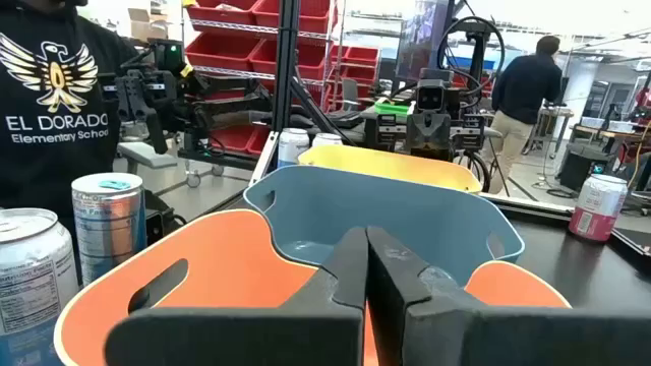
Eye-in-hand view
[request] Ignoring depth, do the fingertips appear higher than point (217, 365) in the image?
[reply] Yes.
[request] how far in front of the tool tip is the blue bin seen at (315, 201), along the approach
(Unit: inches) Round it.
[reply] 12
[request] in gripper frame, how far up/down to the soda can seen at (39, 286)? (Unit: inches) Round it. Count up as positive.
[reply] -3
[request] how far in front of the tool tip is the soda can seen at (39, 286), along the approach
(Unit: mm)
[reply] 88
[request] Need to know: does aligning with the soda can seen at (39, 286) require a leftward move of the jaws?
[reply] Yes.
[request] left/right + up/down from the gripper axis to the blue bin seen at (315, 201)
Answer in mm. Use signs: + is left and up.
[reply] (30, -121)
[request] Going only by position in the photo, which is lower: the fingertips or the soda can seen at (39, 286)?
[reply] The soda can seen at (39, 286).
